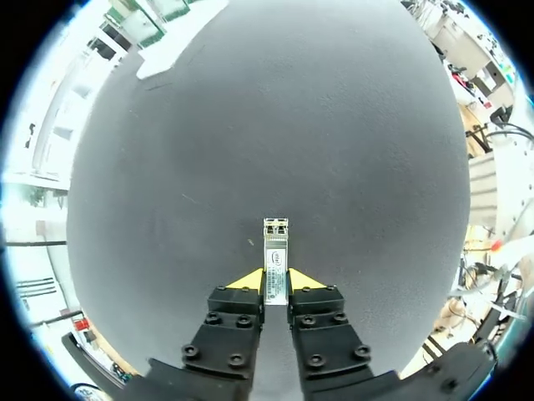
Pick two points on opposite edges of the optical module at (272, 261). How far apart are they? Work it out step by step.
Physical span ≈ 1.4 cm
Opposite edges: (264, 261), (287, 261)
Span in pixels = 287 - 264 = 23 px
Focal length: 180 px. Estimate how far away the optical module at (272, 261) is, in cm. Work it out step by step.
Distance = focal length * physical span / span in pixels = 180 * 1.4 / 23 = 11.0 cm
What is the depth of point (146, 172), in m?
0.13
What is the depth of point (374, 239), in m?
0.11
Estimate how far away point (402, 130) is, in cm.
10.7
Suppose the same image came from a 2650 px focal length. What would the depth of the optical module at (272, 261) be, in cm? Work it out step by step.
Distance = focal length * physical span / span in pixels = 2650 * 1.4 / 23 = 161.3 cm
